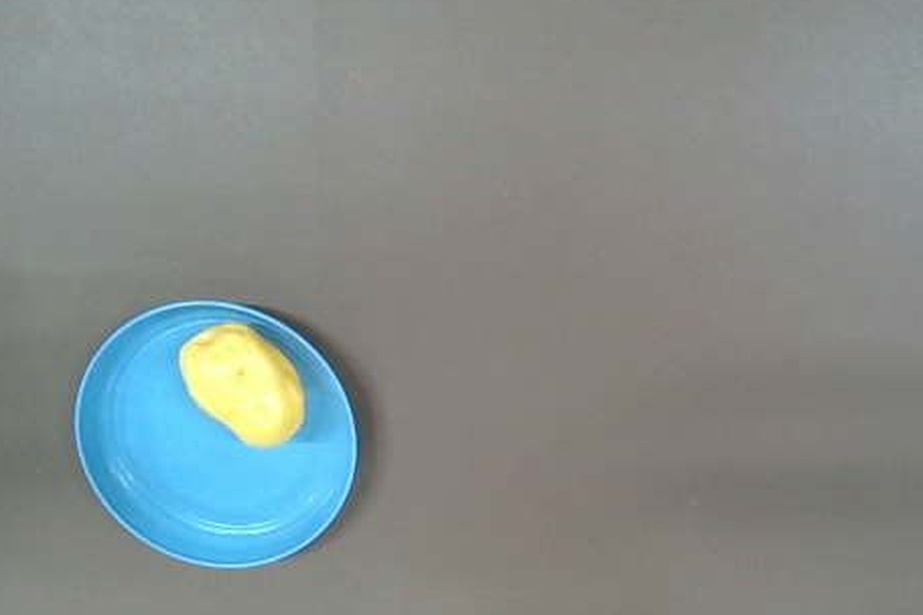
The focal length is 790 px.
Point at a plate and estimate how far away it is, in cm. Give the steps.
Pixel: (211, 500)
Edges: (76, 434), (356, 434)
Size in pixels = 356 - 76 = 280 px
Actual size ≈ 19.7 cm
Distance from the camera = focal length · actual size / size in pixels = 790 · 19.7 / 280 = 55.6 cm
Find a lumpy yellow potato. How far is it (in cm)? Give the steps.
Pixel: (240, 378)
Edges: (190, 340), (299, 425)
Size in pixels = √((299 - 190)² + (425 - 340)²) = 138 px
Actual size ≈ 8.9 cm
Distance from the camera = focal length · actual size / size in pixels = 790 · 8.9 / 138 = 50.9 cm
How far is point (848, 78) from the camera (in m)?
0.517
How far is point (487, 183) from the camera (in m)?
0.532
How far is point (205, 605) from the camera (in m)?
0.605
